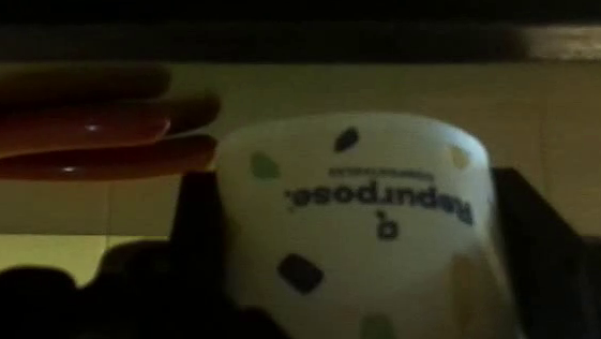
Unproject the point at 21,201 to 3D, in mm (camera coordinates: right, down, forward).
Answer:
(-119, 14, 325)

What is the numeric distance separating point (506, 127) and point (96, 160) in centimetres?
11.6

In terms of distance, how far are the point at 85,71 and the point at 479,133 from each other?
0.108 m

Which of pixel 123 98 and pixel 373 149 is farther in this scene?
pixel 123 98

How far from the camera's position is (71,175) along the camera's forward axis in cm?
23.4

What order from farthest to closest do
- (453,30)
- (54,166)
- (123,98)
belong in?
(54,166) → (123,98) → (453,30)

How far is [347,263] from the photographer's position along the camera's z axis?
0.133 meters

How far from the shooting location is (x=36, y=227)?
386mm

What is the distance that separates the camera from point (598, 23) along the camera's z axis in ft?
0.543

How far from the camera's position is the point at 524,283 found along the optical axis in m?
0.150

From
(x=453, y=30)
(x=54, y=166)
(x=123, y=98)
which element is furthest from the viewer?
(x=54, y=166)

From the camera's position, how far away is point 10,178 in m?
0.234

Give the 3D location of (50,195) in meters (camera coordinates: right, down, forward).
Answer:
(-0.102, 0.011, 0.313)

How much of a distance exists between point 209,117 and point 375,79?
0.160 feet

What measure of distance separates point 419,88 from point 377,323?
0.071 meters

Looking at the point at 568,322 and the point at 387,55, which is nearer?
the point at 568,322

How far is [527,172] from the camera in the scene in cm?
26.4

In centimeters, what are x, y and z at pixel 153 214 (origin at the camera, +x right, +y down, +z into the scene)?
(-6.6, 2.0, 34.7)

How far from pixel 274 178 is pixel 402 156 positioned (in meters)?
0.023

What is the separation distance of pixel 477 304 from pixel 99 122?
10.1 cm

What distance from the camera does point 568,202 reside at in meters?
0.312

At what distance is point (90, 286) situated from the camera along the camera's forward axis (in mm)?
123

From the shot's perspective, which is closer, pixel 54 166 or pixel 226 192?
pixel 226 192
